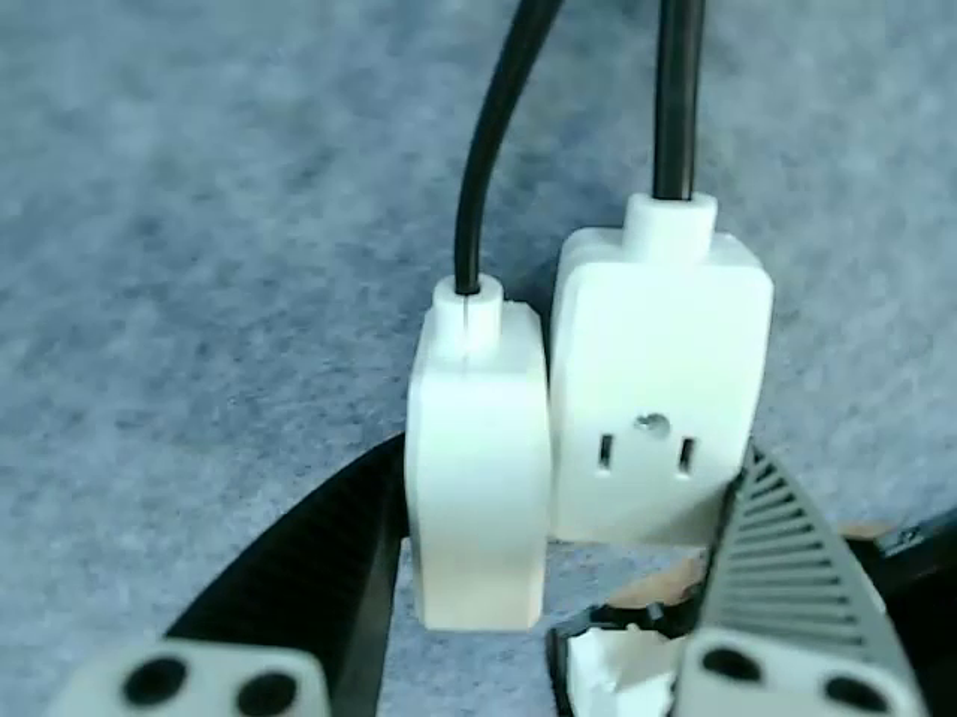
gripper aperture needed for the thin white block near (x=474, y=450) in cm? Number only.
2.1
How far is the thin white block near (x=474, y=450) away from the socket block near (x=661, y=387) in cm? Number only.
2.9
